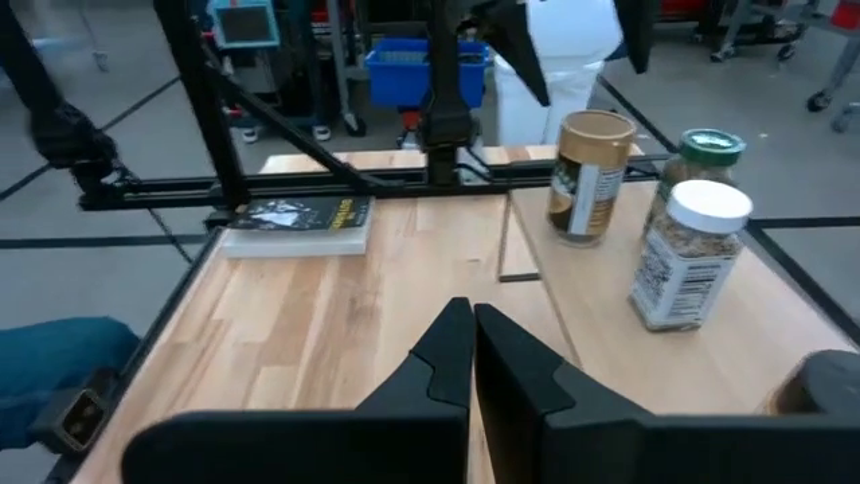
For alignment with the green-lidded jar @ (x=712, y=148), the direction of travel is right.
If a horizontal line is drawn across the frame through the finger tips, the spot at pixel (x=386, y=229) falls above it.
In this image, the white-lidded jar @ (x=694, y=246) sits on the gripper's right.
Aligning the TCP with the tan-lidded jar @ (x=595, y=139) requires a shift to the right.
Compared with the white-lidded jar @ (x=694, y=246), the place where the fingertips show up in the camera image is lower.
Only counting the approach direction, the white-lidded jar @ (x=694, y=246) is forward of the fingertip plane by 16.4 centimeters.
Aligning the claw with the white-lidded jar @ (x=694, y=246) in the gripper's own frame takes 15.6 centimeters to the right and 4.1 centimeters down.
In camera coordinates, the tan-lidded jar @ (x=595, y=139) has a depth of 34.8 centimeters.
